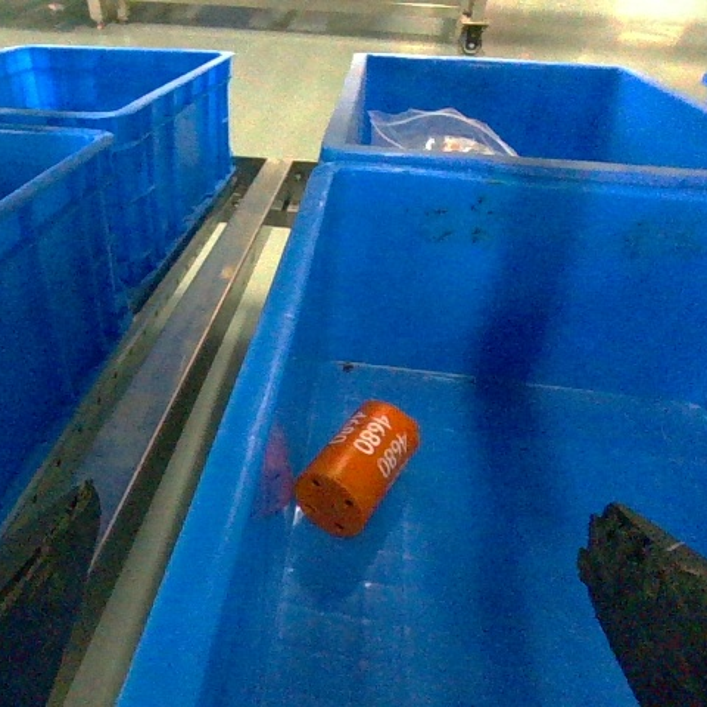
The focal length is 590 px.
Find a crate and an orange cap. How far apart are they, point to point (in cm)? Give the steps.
Crate: at (539, 312), depth ≈ 41.4 cm
Orange cap: at (342, 486), depth ≈ 29.8 cm
Gap in the image plane ≈ 18.2 cm
Depth gap = 41.4 - 29.8 = 11.6 cm
Distance = √(gap in the image plane² + depth gap²) = √(18.2² + 11.6²) = 21.6 cm
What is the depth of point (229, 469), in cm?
16.2
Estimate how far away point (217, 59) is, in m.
0.73
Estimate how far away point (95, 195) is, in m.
0.42
